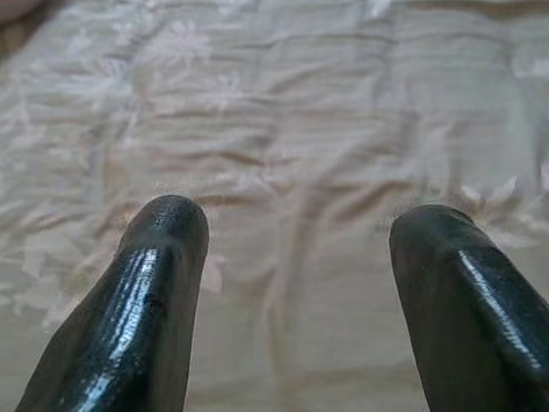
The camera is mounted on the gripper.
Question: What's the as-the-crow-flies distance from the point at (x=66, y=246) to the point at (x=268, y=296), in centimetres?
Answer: 15.2

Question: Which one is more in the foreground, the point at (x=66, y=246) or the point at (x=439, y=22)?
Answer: point at (x=66, y=246)

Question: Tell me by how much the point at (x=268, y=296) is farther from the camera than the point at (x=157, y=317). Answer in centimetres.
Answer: 25.0

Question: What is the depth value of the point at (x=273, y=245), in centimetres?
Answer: 33.7

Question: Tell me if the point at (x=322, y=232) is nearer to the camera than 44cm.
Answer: yep

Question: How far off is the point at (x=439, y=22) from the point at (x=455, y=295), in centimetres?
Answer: 54.2

